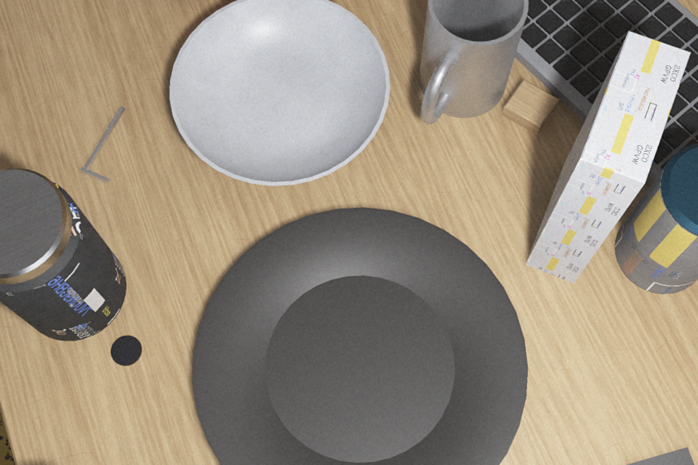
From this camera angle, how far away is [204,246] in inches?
27.41

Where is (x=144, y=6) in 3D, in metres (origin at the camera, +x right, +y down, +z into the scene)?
(-0.169, -0.187, 0.771)

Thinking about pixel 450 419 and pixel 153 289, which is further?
pixel 153 289

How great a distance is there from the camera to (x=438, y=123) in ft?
2.40

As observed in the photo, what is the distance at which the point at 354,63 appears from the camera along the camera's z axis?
73.4 cm

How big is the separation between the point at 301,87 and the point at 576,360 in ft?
0.97

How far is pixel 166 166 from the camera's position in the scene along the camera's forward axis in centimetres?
72.0

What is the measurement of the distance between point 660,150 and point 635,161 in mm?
203

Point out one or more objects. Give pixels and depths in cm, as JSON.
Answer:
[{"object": "mug", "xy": [466, 59], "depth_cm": 65.1}, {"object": "box", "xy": [609, 155], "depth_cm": 51.6}]

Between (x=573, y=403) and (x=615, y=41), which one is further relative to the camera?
(x=615, y=41)

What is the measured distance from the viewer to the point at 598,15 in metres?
0.74

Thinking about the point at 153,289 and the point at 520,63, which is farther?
the point at 520,63

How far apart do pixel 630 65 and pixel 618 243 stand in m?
0.18

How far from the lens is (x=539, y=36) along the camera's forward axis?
73.7 centimetres

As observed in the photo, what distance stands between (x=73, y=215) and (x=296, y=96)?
9.07 inches

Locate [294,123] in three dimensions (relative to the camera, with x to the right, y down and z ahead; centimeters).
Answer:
(-4.3, -8.5, 72.7)

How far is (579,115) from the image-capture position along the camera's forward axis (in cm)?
72.5

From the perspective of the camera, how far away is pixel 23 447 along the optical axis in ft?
2.12
